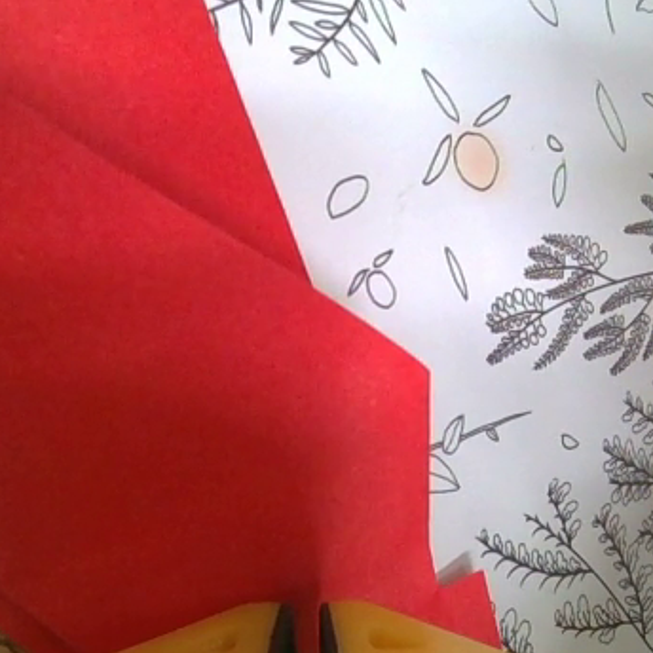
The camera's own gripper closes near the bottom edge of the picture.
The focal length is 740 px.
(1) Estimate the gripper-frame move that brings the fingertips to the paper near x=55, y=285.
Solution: 2.6 centimeters to the left, 4.5 centimeters up, 0.4 centimeters forward
